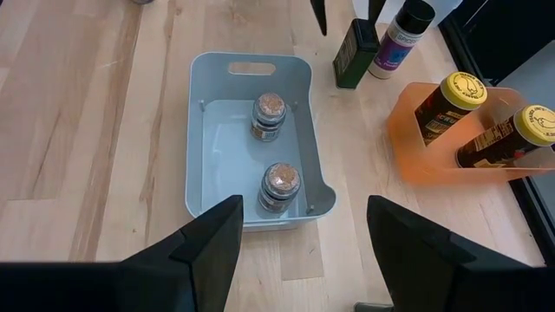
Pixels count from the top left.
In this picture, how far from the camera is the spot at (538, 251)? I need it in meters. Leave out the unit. 0.364
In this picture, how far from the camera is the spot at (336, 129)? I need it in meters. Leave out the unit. 0.396
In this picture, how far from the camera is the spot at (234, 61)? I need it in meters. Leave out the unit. 0.328
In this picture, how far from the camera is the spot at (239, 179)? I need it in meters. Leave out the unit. 0.339
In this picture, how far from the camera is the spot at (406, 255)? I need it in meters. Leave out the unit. 0.078
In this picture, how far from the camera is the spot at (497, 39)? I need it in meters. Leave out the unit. 1.481
